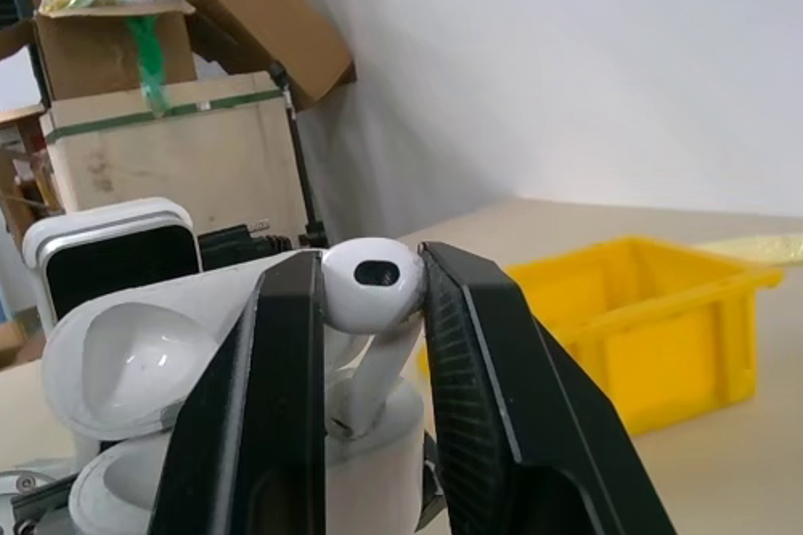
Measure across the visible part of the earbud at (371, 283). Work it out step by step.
Physical span ≈ 1.5 cm
Edge pixels: (371, 238), (371, 333)
Span in pixels = 333 − 238 = 95 px
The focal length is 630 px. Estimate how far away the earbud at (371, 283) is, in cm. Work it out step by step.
Depth = focal length × physical span / span in pixels = 630 × 1.5 / 95 = 9.9 cm
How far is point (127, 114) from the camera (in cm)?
99.0
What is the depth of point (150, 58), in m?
1.001
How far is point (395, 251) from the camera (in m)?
0.095
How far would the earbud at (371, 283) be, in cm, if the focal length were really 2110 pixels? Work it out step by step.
Depth = focal length × physical span / span in pixels = 2110 × 1.5 / 95 = 33.3 cm
